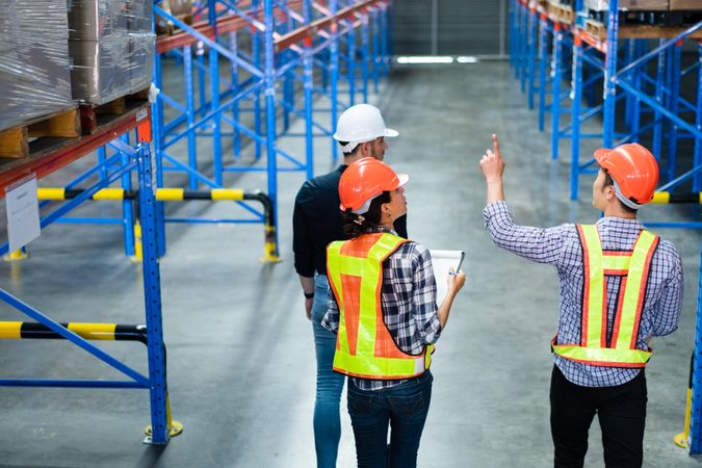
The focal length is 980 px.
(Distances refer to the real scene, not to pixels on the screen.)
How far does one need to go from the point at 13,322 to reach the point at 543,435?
129 inches

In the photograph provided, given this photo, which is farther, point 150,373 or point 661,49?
point 661,49

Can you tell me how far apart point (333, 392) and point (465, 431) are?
151cm

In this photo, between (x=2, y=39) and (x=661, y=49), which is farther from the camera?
(x=661, y=49)

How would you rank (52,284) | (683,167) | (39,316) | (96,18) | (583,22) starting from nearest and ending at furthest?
1. (96,18)
2. (39,316)
3. (52,284)
4. (583,22)
5. (683,167)

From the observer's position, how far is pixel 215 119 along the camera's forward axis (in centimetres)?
1209

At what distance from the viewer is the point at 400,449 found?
4230mm

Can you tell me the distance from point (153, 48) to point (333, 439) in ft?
7.91

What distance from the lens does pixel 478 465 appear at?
18.8 feet

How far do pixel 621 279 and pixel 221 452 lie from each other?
2.94m

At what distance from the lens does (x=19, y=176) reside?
3.85 metres

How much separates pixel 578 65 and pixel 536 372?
650cm

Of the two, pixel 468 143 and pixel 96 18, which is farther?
pixel 468 143

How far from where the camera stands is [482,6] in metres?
31.0

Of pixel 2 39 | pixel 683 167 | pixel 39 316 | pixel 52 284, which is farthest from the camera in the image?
pixel 683 167

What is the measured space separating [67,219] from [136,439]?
16.5 ft

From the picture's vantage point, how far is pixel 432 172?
14.4 m

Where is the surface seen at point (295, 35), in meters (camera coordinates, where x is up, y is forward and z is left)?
(2.43, 12.02, 0.68)

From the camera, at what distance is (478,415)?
6.40 metres

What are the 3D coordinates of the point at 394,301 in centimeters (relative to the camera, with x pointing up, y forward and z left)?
(-27, 397, -18)

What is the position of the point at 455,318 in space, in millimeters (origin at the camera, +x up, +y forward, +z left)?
(-717, 8297, -880)

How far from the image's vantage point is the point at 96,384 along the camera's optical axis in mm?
5824

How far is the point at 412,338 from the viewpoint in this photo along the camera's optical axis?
13.2 feet
